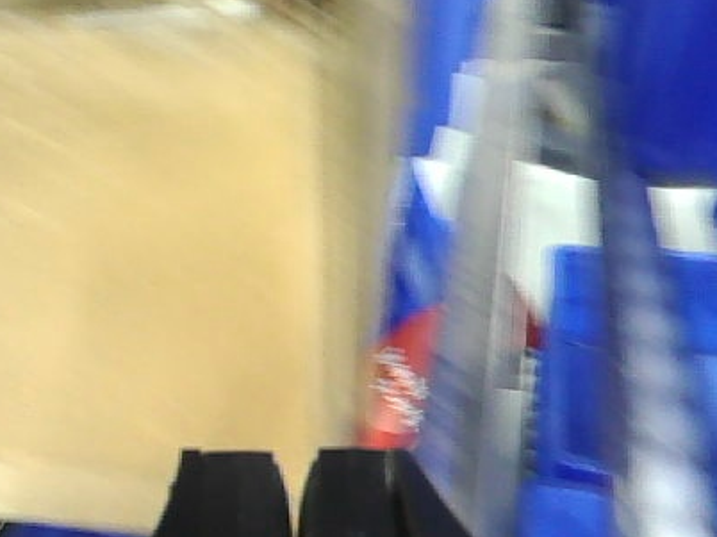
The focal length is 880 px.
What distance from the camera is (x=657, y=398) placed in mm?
419

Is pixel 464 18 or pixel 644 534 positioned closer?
pixel 644 534

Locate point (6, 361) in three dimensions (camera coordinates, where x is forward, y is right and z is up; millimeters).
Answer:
(256, -105, -28)

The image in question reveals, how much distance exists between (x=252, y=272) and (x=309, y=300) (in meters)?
0.017

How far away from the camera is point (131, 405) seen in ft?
0.855

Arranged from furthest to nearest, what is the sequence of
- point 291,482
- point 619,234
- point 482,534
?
point 619,234 > point 482,534 > point 291,482

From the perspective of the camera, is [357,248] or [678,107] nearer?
[357,248]

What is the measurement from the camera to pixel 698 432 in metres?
0.400

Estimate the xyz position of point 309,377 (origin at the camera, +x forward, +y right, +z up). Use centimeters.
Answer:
(24.7, -1.4, -3.1)

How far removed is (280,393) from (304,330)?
0.079 ft

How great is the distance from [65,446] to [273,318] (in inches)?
3.62

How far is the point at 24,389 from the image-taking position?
0.861ft

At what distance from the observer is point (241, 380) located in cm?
25.0

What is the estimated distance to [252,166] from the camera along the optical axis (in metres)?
0.206

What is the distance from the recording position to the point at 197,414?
0.851 feet

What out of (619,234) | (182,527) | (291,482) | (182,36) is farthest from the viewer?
(619,234)

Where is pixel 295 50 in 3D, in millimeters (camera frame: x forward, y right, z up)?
(189, -14, 47)

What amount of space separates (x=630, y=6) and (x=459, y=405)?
0.296 meters

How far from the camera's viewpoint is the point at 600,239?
52.8cm

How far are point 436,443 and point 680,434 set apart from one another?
0.346 feet

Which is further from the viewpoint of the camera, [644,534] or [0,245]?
[644,534]

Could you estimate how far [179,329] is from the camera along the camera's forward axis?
0.790 ft

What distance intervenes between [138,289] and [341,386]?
0.065 m
